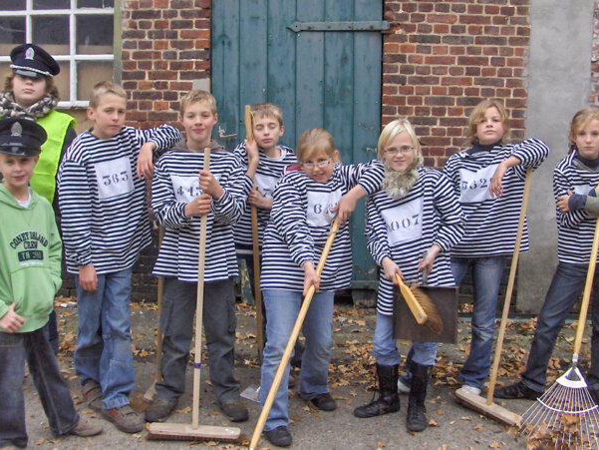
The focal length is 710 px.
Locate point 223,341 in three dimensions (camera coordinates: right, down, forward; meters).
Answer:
(-0.45, 0.69, 4.20)

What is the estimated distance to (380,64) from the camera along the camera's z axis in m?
6.04

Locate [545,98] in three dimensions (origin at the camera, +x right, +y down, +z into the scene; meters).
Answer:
(2.08, -1.07, 5.93)

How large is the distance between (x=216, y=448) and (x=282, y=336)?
68 centimetres

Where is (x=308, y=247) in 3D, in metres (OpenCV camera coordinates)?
(0.05, 0.13, 3.92)

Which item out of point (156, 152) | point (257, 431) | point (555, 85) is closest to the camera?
point (257, 431)

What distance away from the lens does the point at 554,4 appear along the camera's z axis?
5874mm

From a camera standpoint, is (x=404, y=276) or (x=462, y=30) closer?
(x=404, y=276)

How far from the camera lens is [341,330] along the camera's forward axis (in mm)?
5808

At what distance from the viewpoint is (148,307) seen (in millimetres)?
6332

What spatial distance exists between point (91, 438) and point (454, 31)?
4226mm

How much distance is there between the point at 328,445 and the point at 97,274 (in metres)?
1.63

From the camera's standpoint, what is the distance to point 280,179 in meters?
4.16

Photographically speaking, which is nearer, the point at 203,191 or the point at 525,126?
the point at 203,191

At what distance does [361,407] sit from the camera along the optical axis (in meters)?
4.24

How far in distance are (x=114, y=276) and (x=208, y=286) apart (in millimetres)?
560

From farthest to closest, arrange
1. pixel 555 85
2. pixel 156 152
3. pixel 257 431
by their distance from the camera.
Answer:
pixel 555 85
pixel 156 152
pixel 257 431

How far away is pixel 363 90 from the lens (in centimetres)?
606

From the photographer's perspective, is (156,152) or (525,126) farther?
(525,126)

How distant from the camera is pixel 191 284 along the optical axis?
416 centimetres

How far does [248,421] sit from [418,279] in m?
1.29

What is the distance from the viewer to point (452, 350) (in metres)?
5.32

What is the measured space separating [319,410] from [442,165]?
2658 millimetres
